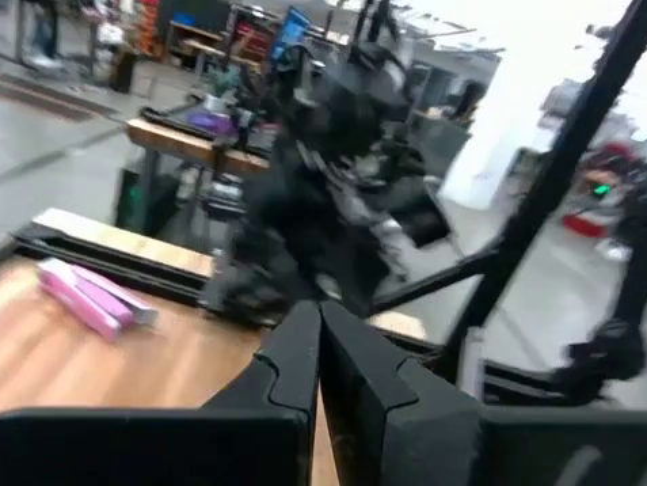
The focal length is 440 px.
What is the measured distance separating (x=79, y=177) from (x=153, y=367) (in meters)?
3.057

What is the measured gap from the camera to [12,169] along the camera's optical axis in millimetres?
2842

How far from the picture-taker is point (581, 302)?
4.189 metres

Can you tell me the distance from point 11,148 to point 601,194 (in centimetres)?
645.9

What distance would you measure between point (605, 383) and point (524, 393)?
0.434ft

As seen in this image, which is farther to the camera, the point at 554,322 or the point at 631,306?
the point at 554,322

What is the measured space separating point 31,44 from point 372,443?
6.617 m

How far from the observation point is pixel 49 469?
0.107 ft

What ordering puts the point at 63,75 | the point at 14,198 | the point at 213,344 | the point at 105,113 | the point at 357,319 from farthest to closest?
the point at 63,75 → the point at 105,113 → the point at 14,198 → the point at 213,344 → the point at 357,319

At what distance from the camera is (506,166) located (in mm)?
5211

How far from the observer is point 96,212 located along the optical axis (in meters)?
2.696

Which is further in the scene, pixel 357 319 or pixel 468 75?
pixel 468 75

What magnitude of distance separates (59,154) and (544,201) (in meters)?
3.664

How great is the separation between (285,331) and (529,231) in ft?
2.123

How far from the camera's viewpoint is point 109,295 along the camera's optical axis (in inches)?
23.79

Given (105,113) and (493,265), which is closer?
(493,265)

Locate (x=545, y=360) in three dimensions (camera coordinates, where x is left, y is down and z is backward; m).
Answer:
(-1.421, 0.755, -2.934)

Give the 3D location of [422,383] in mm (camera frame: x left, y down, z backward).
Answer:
(-14, 21, -66)

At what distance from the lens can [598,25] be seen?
4655 millimetres

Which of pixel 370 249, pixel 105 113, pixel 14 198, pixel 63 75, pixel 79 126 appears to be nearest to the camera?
pixel 370 249

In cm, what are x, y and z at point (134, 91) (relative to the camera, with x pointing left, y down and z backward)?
(231.4, -185.7, -519.8)

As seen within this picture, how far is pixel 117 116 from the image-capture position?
474.6 centimetres

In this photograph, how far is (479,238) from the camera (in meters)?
4.706
